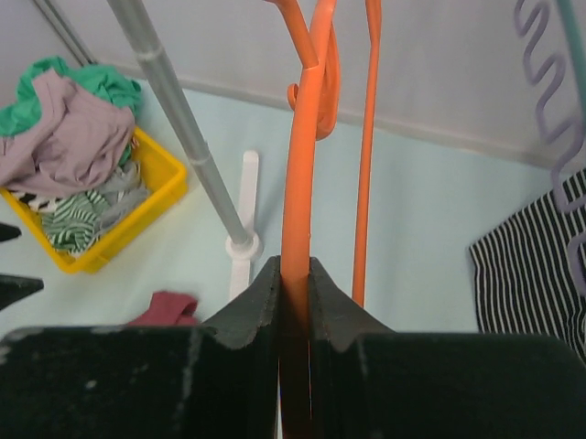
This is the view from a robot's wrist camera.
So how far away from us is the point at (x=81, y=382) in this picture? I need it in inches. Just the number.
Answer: 1.2
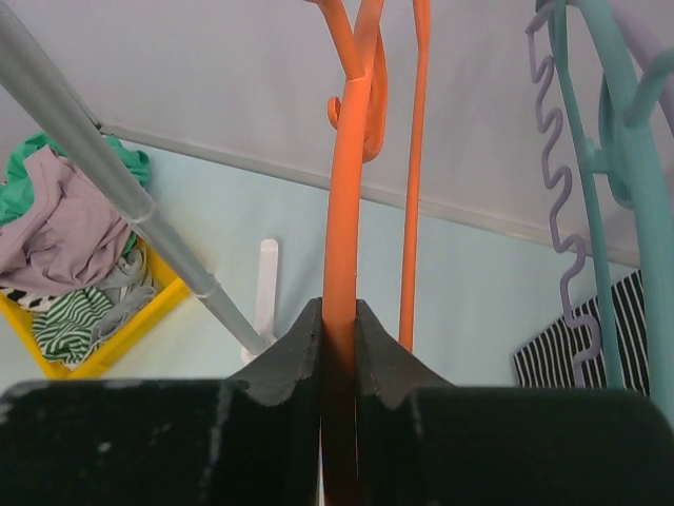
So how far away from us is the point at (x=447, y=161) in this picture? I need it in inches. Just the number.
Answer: 24.1
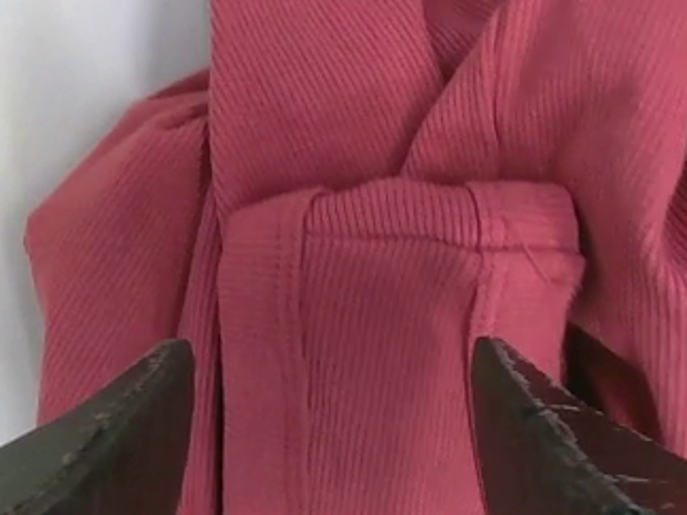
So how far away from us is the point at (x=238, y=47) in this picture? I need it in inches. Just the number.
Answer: 7.0
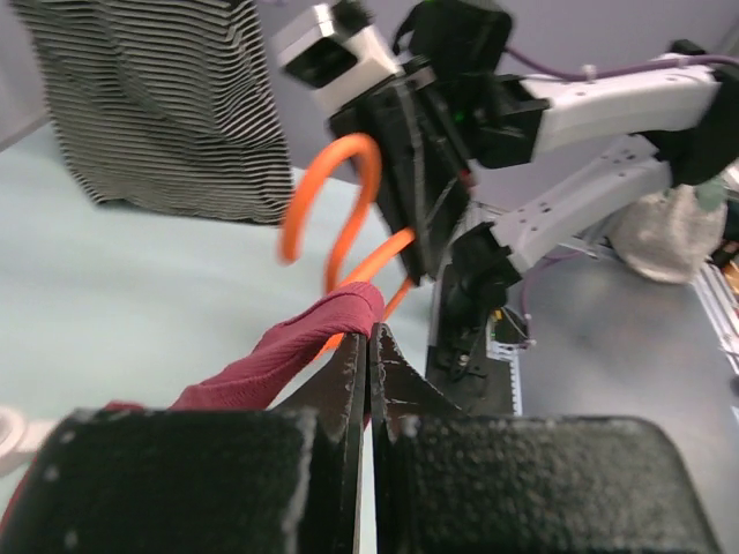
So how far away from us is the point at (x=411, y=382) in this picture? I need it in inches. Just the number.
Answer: 3.7
